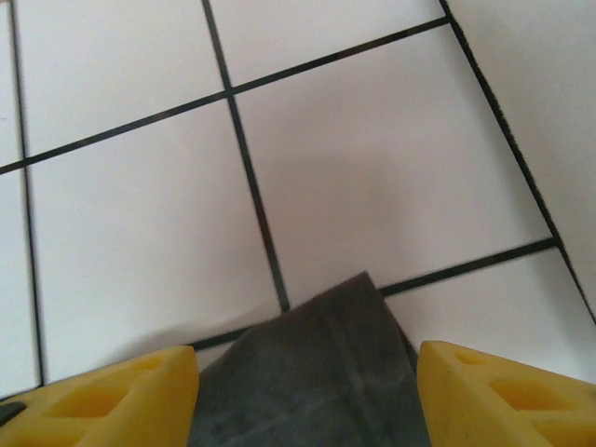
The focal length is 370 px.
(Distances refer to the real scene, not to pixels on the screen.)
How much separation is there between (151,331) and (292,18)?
0.480ft

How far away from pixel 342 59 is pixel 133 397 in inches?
5.72

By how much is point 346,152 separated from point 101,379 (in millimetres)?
111

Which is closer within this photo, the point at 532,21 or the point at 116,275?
the point at 532,21

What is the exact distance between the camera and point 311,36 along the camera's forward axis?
0.527ft

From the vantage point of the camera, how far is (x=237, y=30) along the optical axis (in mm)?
167

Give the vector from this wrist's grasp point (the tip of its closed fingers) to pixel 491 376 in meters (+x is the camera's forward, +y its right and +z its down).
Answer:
(-0.023, 0.035, -0.006)

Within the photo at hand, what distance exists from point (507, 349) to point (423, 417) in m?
0.04

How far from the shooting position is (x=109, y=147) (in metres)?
0.16

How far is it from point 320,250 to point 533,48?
92 mm

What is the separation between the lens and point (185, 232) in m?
0.15

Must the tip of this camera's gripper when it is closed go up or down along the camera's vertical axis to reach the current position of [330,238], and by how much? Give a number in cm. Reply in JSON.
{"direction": "up", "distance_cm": 3.0}

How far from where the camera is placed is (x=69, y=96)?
17.2cm

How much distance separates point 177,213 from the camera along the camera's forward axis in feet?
0.49

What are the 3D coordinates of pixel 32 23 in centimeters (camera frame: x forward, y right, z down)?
(18.5, -13.5, -10.4)

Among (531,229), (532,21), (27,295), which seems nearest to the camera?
(532,21)

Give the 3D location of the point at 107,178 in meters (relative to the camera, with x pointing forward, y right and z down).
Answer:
(0.158, -0.082, -0.021)

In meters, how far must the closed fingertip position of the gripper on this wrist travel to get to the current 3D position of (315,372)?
0.04

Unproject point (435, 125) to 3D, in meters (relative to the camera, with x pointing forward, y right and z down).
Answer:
(0.143, 0.054, -0.040)

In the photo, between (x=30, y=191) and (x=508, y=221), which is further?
(x=30, y=191)

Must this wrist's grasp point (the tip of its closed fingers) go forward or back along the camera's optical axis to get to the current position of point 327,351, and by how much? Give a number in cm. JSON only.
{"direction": "forward", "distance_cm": 3.5}

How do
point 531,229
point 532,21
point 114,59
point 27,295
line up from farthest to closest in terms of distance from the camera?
point 114,59 > point 27,295 > point 531,229 > point 532,21

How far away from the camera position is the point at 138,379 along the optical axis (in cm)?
7.2

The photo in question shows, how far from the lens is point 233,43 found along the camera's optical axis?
0.17 m

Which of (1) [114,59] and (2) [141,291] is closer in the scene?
(2) [141,291]

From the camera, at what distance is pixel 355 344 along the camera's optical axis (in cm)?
12.7

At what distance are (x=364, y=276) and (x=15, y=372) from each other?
141 mm
